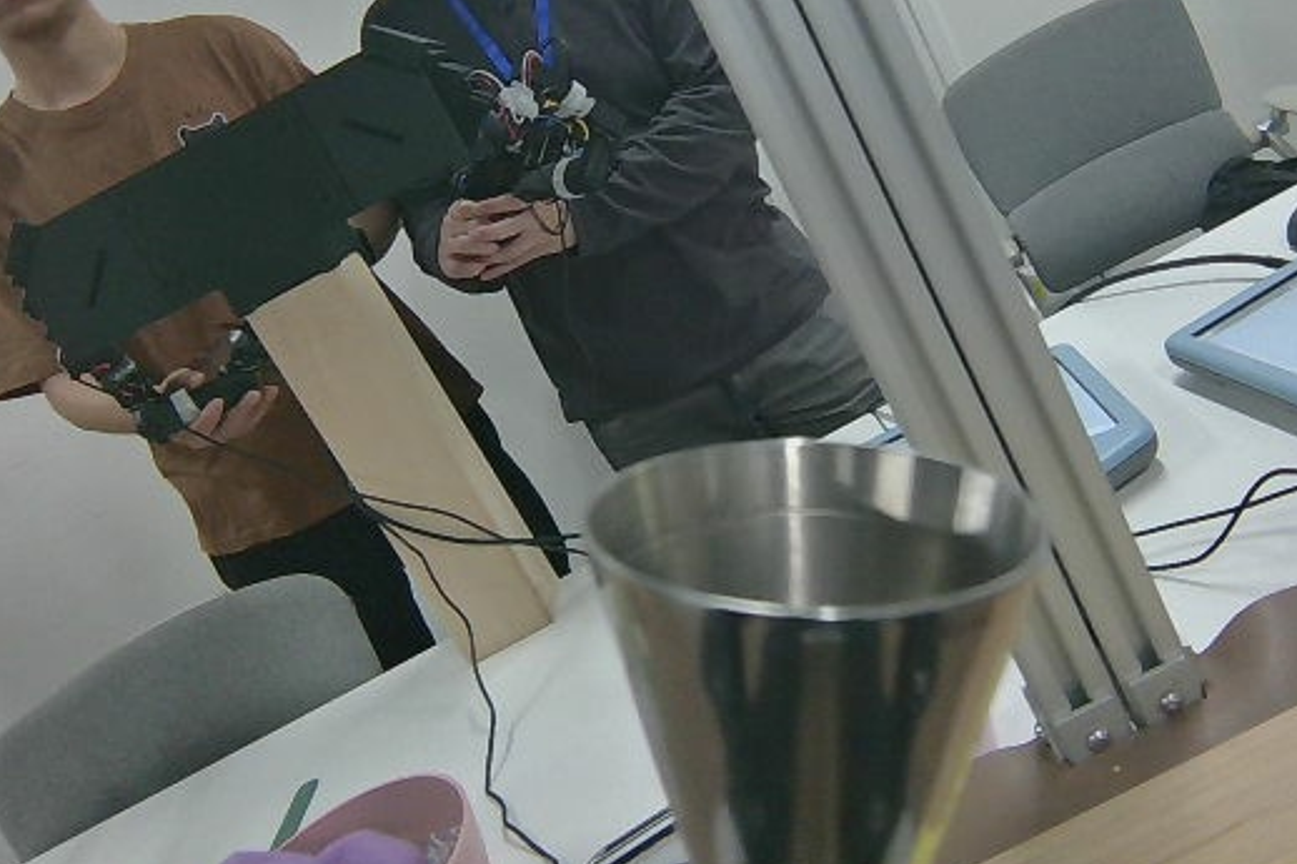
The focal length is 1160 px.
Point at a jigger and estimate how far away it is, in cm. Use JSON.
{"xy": [777, 649], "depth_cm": 15.0}
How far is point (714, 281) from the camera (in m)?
1.399
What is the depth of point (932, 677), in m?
0.151
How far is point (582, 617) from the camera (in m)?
1.099
